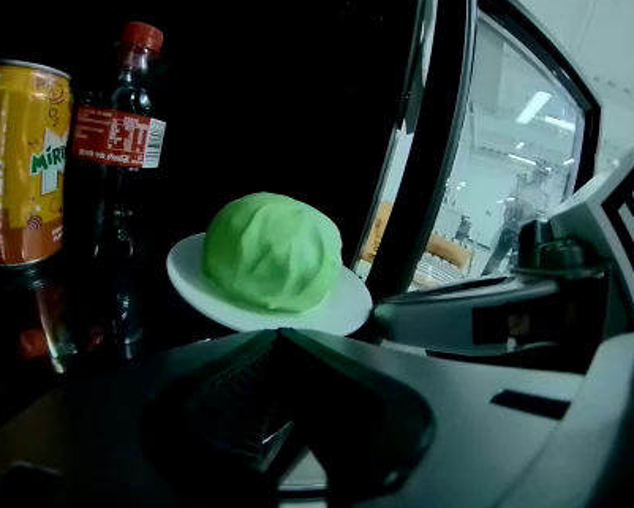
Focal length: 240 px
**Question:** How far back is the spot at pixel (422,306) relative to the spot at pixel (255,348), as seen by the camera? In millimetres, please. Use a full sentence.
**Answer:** Along the optical axis, the spot at pixel (422,306) lies beyond the spot at pixel (255,348) by 44 mm.

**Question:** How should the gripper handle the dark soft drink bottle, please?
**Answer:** Grasp it gently around the middle and keep it upright so that it doesn't tip over.

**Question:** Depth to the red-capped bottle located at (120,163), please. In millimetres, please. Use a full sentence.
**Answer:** Seen from the camera, the red-capped bottle located at (120,163) lies at a depth of 101 mm.

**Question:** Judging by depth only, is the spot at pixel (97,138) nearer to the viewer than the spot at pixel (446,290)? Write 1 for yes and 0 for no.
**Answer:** 1

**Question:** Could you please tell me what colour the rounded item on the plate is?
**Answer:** Light green

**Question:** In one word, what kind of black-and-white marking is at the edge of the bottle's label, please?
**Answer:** Barcode

